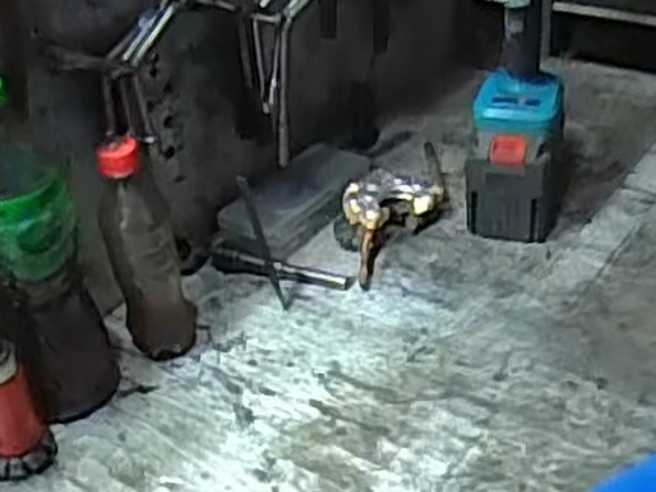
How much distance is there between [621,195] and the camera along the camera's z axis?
0.93m

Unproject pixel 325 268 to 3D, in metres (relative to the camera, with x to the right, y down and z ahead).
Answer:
(-0.002, 0.020, 0.856)

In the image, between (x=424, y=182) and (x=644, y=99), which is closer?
(x=424, y=182)

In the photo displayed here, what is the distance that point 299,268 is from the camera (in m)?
0.85

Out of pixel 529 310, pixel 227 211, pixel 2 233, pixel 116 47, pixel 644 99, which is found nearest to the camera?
pixel 2 233

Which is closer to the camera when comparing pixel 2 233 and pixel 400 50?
pixel 2 233

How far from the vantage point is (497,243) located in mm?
867

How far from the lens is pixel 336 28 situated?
3.216 feet

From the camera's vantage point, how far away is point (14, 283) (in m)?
0.65

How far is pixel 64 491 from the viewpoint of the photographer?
67.3 cm

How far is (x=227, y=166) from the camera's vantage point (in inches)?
34.77

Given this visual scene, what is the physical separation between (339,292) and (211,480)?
22.4 centimetres

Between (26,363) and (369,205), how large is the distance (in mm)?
336

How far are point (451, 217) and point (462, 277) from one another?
0.298 ft

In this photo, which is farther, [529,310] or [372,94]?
[372,94]

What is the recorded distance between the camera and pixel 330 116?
3.428ft

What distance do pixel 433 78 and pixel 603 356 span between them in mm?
519

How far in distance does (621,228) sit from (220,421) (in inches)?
16.39

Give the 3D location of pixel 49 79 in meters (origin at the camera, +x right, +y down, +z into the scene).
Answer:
(-0.203, -0.121, 0.680)

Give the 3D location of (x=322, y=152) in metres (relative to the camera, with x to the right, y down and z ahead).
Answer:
(-0.005, -0.095, 0.954)

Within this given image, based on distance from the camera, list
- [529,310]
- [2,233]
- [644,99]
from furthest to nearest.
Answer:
1. [644,99]
2. [529,310]
3. [2,233]

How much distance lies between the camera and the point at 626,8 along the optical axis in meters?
1.81

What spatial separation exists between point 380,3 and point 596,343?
0.47 m
